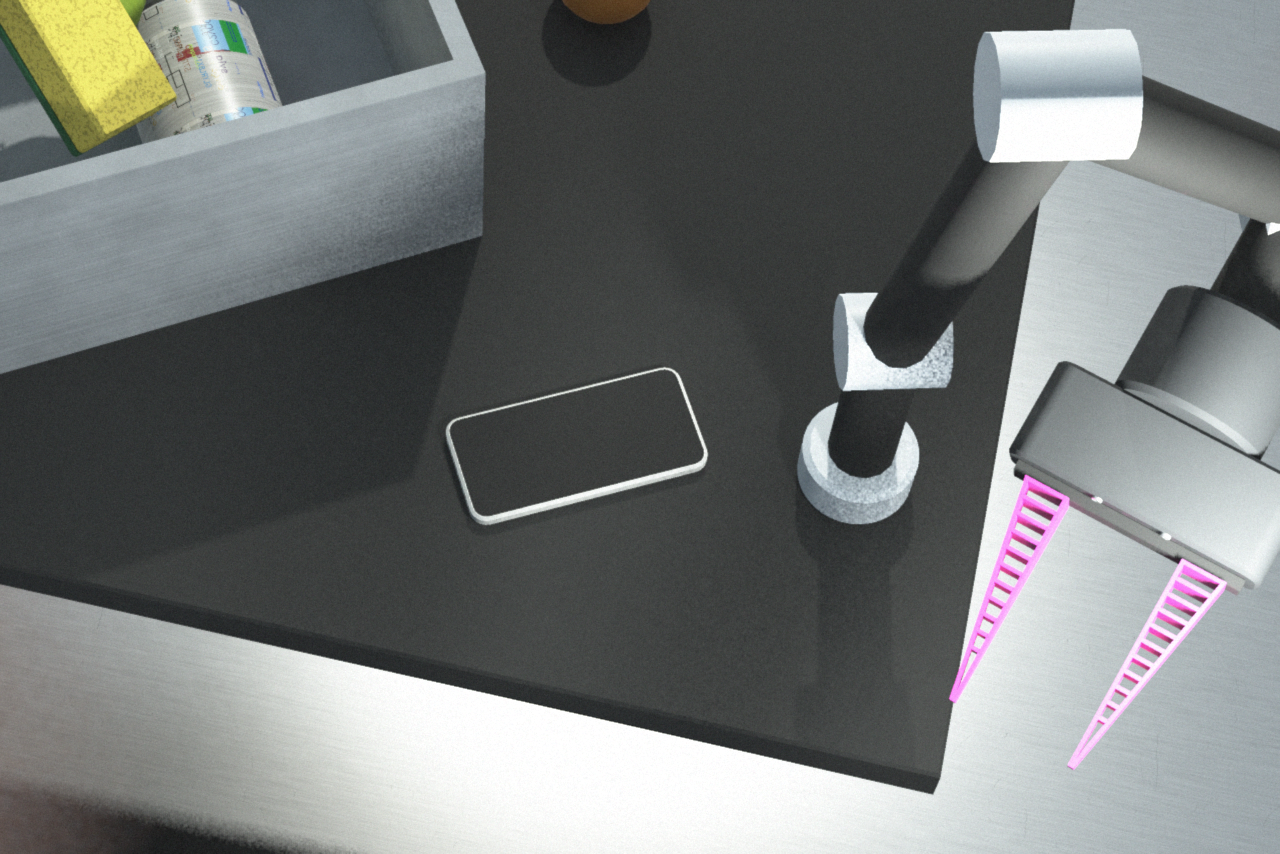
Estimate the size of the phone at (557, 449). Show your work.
Actual size ≈ 14.4 cm
Edge pixels: (458, 475), (693, 415)
Apparent size = √((693 − 458)² + (475 − 415)²) = 243 px
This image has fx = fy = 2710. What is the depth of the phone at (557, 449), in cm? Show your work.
Depth = focal length × actual size ÷ apparent size = 2710 × 14.4 ÷ 243 = 160.6 cm
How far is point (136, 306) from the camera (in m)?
1.587
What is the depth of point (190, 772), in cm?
226.1
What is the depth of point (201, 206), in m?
1.523
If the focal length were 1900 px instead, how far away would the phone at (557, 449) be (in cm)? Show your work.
Depth = focal length × actual size ÷ apparent size = 1900 × 14.4 ÷ 243 = 112.6 cm
